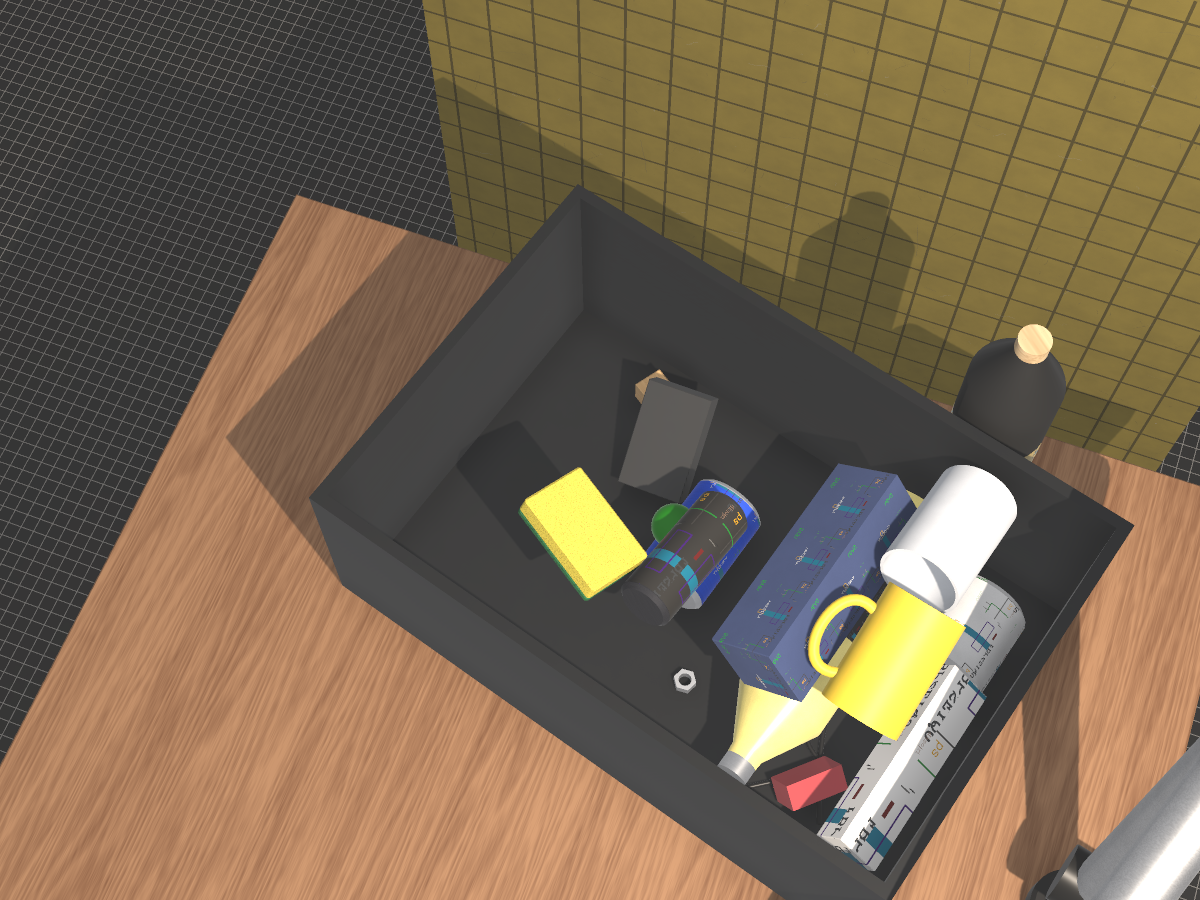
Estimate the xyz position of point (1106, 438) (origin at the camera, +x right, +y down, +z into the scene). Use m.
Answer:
(0.710, -0.016, 2.547)

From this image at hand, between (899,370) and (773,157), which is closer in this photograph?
(773,157)

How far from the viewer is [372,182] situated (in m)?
3.083

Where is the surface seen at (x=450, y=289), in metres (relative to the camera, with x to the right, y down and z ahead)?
(-0.159, -0.171, 1.933)

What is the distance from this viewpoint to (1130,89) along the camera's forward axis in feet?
6.226

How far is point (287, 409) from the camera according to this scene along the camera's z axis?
187.5cm

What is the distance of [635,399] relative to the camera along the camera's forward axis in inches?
73.80

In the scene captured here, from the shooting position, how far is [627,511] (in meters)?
1.822

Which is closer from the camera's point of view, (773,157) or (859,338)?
(773,157)

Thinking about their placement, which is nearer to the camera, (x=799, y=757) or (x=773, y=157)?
(x=799, y=757)

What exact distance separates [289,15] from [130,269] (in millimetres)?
567

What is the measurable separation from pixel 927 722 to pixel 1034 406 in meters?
0.294

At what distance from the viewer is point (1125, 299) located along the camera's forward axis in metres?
2.234

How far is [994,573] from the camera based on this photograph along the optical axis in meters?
1.793

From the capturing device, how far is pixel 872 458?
5.801ft

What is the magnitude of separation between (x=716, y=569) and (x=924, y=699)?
239 mm

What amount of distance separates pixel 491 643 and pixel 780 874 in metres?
0.326

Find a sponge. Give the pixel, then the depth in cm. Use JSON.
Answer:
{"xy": [582, 533], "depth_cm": 161.9}
